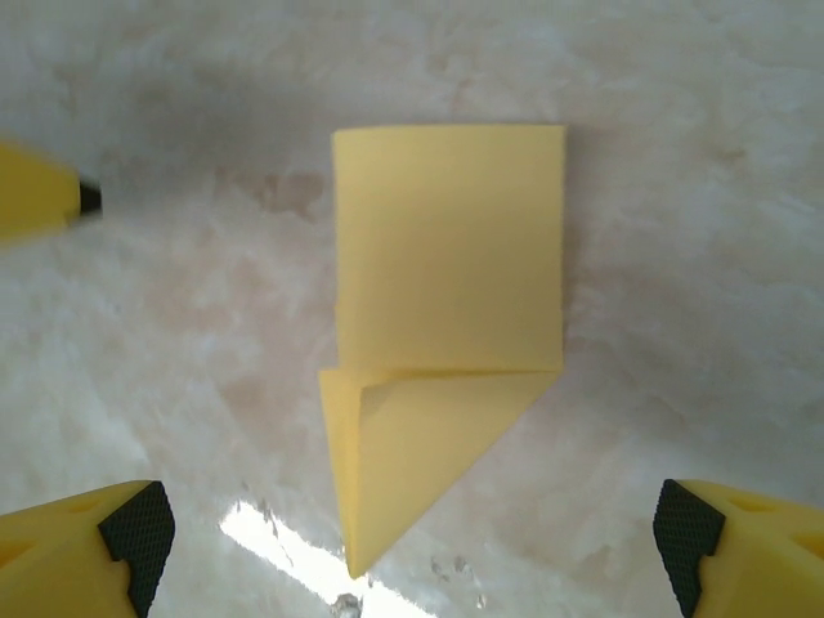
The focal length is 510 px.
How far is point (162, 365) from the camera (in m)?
0.28
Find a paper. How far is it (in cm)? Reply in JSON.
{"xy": [451, 328], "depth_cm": 21.8}
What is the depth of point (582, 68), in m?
0.25
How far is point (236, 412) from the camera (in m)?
0.27
